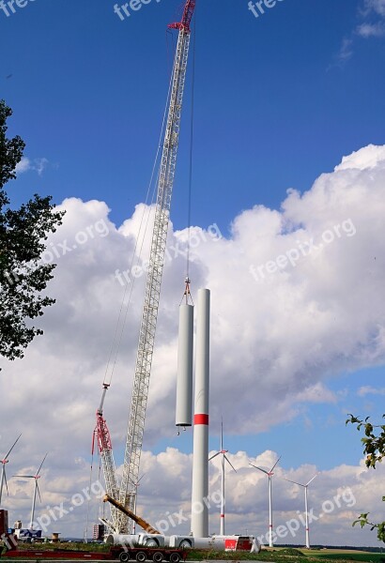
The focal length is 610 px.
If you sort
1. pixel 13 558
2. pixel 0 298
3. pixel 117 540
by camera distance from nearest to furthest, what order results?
1. pixel 0 298
2. pixel 13 558
3. pixel 117 540

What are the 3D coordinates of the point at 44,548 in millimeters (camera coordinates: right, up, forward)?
(-17799, -32151, 74000)

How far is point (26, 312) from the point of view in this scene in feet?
149

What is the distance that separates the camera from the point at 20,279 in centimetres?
4494

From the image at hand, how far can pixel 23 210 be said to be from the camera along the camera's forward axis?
46312 mm

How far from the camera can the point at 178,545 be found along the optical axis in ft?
245

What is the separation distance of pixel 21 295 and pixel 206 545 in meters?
46.8

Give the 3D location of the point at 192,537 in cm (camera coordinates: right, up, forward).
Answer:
(-6, -3223, 7744)

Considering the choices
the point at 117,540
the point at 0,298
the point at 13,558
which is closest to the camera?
the point at 0,298

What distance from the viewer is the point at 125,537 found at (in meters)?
70.9

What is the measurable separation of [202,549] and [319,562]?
14.0 metres

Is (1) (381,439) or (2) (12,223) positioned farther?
(2) (12,223)

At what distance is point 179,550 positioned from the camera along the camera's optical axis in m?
64.8

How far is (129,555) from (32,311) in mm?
31829

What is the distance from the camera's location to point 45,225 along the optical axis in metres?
46.2

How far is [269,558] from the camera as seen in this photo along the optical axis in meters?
71.3

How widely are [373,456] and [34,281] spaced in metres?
38.2

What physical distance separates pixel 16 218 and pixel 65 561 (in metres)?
30.6

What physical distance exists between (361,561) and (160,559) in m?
22.1

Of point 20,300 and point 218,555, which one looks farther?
point 218,555

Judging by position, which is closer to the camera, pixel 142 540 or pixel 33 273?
pixel 33 273

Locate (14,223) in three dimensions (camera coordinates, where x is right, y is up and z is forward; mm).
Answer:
(-13303, 4317, 45969)

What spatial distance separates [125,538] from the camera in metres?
70.6
